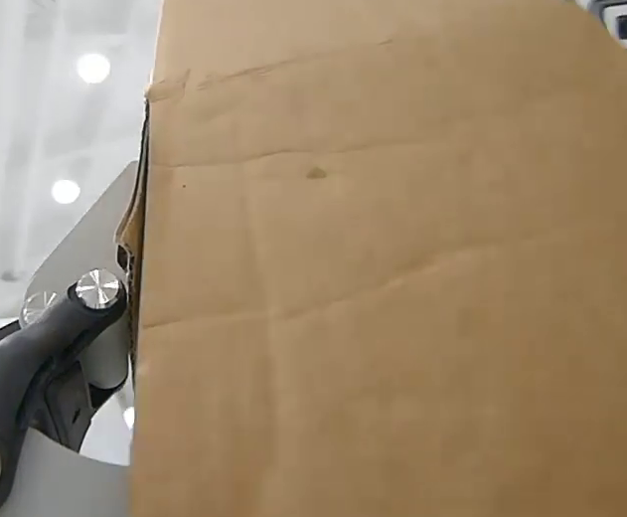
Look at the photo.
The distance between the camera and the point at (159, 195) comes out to 74 millimeters.
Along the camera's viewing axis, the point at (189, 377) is 62 millimeters out.
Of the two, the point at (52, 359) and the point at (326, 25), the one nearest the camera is the point at (52, 359).
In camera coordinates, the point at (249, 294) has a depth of 67 millimeters.
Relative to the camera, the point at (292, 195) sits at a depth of 76 millimeters.
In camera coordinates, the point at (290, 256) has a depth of 70 millimeters.
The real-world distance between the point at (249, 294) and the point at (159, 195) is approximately 22 millimeters.
